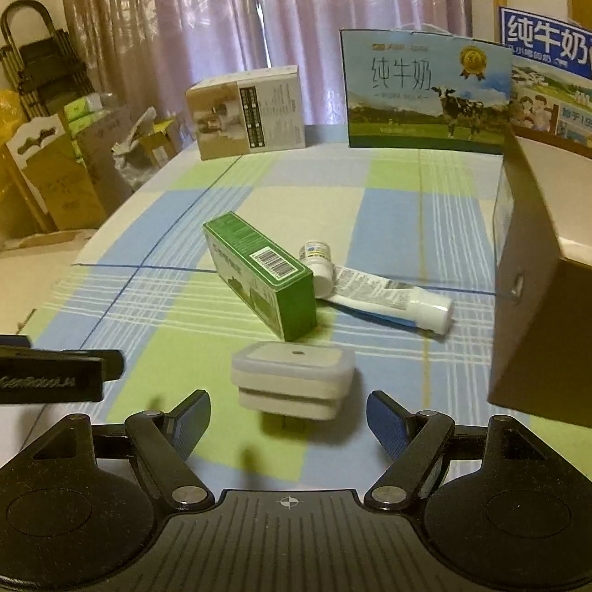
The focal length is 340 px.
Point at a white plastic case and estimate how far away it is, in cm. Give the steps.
Pixel: (293, 379)
Opposite edges: (231, 375), (351, 385)
Span in the image = √((351 − 231)² + (385 − 375)²) = 120 px
Physical span ≈ 6.4 cm
Distance = focal length × physical span ÷ span in the image = 340 × 6.4 ÷ 120 = 18.1 cm
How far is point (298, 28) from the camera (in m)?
1.037
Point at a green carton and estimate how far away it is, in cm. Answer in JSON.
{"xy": [261, 274], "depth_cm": 22.5}
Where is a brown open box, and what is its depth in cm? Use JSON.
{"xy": [531, 292], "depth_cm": 14.7}
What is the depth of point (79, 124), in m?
1.036
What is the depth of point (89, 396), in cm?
12.7
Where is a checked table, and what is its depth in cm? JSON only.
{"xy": [390, 214], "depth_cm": 35.6}
